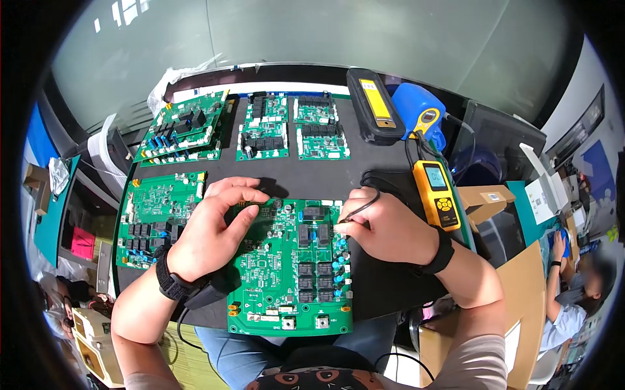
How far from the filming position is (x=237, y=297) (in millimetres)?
227

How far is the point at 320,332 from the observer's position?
227 mm

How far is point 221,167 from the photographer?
313mm

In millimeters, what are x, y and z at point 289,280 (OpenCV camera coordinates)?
(-51, 112, 253)

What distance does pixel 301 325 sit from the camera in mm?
226

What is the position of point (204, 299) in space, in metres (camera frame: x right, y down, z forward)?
(-0.152, 0.127, 0.191)

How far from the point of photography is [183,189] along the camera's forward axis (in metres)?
0.278

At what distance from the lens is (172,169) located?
0.952 feet

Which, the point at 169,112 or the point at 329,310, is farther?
the point at 169,112

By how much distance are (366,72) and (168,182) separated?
51.3 cm

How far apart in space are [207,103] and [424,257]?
0.468 meters

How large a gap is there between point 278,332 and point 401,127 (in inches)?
16.49

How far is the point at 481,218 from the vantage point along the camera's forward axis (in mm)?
902

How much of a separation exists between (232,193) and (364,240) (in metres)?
0.162

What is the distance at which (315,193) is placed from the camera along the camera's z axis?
0.318 m

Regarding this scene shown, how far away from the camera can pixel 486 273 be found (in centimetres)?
20.4

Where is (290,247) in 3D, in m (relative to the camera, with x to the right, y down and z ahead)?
(-0.051, 0.070, 0.274)

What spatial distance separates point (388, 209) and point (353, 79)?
35.7 cm

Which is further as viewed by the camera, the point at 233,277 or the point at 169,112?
the point at 169,112

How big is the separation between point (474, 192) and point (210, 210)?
2.095 ft
